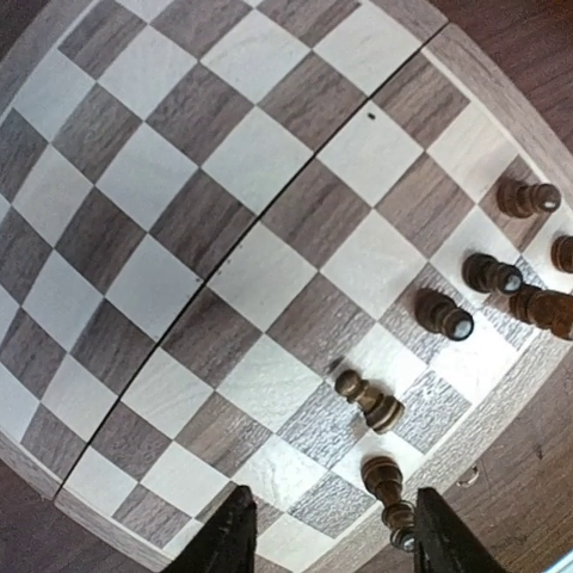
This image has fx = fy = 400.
In the image from the wrist camera, what shift lines the gripper up on the small dark brown turned pawn at x=572, y=256?
a. left: 10 cm; down: 4 cm
b. right: 10 cm; up: 4 cm
c. left: 10 cm; up: 4 cm
d. right: 10 cm; down: 4 cm

b

Along the gripper's pointing direction, would the small dark brown turned pawn at x=572, y=256 lie beyond a 20 cm advance?
a. No
b. Yes

a

